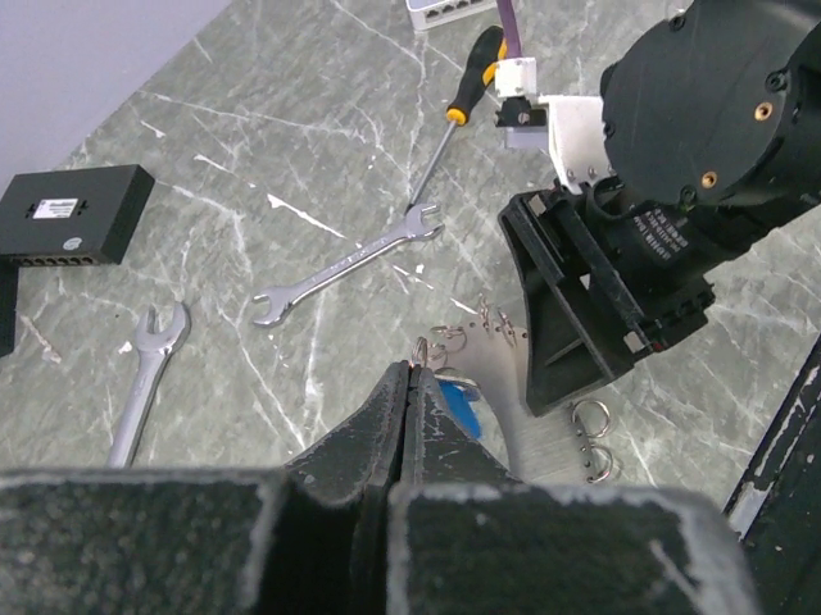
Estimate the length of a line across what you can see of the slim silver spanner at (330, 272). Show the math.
Physical span ≈ 14.5 cm
Endpoints: (267, 308), (425, 221)
Span in pixels = sqrt((425 - 267)^2 + (308 - 221)^2) = 180 px
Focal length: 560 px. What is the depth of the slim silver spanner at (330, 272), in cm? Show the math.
Depth = focal length * physical span / span in pixels = 560 * 14.5 / 180 = 45.1 cm
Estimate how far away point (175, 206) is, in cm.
52.9
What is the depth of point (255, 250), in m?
0.48
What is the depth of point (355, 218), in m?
0.47
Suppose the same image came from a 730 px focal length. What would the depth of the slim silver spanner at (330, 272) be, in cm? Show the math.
Depth = focal length * physical span / span in pixels = 730 * 14.5 / 180 = 58.8 cm
